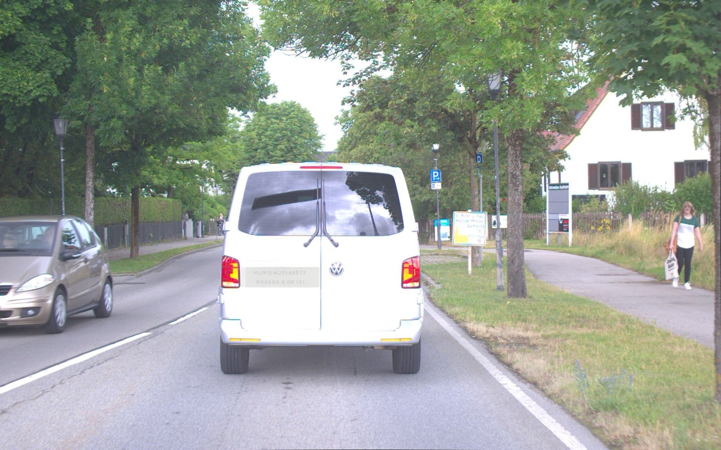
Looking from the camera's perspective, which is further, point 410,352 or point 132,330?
point 132,330

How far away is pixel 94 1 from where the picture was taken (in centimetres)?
3628

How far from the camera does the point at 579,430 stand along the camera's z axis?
30.1 ft

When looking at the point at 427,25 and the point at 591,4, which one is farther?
the point at 427,25

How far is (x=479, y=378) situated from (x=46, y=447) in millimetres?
4478

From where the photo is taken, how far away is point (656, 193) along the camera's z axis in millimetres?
52725

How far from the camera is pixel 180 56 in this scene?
3446cm

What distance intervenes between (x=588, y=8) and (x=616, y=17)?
214 millimetres

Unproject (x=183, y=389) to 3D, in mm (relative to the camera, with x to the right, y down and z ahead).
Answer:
(-1522, 1472, 11243)

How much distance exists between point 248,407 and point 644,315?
10230mm

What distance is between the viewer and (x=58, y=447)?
8.56 metres

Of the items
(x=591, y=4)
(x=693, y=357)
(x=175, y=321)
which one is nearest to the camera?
(x=591, y=4)

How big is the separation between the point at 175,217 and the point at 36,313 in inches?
2024

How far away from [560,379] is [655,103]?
3402mm

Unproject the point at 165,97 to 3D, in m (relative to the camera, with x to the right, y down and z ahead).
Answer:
(-4.78, -3.02, 31.86)

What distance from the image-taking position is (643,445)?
27.6ft

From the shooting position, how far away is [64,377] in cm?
1210

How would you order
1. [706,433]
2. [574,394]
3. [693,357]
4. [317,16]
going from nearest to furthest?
[706,433], [574,394], [693,357], [317,16]

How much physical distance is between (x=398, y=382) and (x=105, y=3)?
27.0 m

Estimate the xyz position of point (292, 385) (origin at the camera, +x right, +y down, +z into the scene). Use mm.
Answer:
(-576, 1446, 11315)

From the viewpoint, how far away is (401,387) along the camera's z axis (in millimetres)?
11168

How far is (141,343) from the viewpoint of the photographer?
15.3m

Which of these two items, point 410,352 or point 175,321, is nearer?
point 410,352
